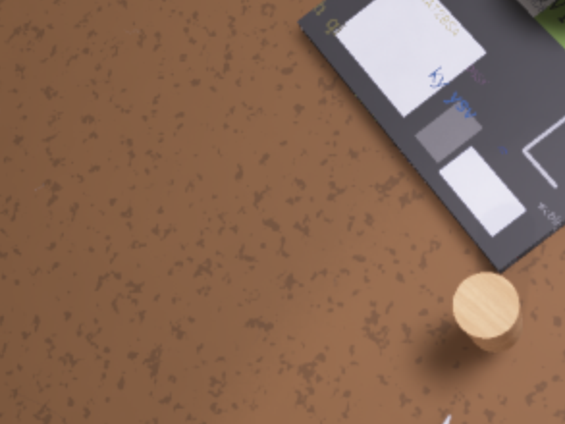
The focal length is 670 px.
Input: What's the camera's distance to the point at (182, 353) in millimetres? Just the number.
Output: 330
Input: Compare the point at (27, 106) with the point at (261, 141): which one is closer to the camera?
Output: point at (261, 141)
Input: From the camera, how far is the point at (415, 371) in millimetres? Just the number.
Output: 286
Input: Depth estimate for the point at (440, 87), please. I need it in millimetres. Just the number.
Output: 311
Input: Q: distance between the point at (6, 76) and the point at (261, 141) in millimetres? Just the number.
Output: 167
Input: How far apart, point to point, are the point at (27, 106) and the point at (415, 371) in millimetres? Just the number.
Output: 266
